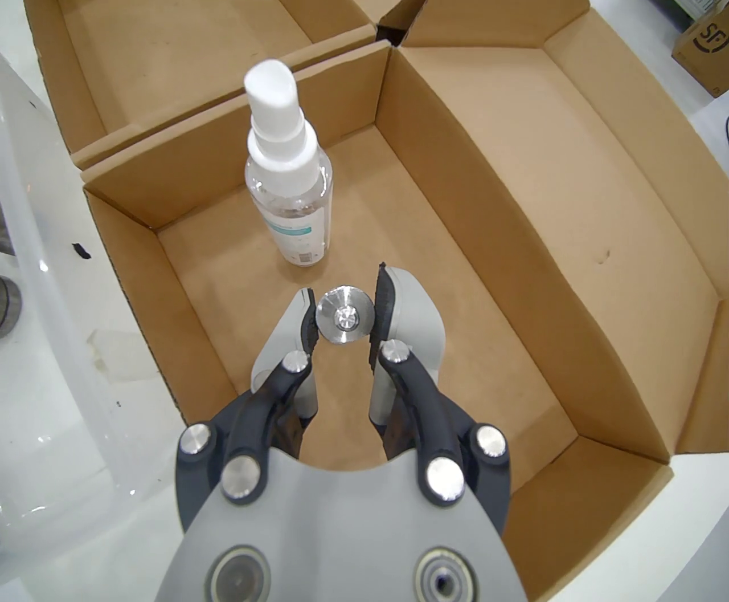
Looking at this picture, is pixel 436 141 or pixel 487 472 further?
pixel 436 141

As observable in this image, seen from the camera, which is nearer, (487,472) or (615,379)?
(487,472)

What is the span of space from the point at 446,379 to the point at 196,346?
0.174 meters

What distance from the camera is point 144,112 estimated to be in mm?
221

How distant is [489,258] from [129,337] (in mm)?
234

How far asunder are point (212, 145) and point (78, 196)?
0.140 m

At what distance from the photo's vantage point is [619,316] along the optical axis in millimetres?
157

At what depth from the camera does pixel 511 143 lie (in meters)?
0.176

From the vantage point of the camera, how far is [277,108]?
8.0 cm

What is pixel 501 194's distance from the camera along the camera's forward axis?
164 mm

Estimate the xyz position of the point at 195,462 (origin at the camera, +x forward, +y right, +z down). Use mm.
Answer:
(63, -39, 42)

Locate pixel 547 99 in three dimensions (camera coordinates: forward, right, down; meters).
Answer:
(0.216, 0.162, -0.159)

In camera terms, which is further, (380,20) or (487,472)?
(380,20)

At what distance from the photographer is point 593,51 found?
9.15 inches

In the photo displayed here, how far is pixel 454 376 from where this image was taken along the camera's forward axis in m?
0.203

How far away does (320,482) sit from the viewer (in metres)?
0.056

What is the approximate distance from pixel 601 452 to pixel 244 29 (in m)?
0.463
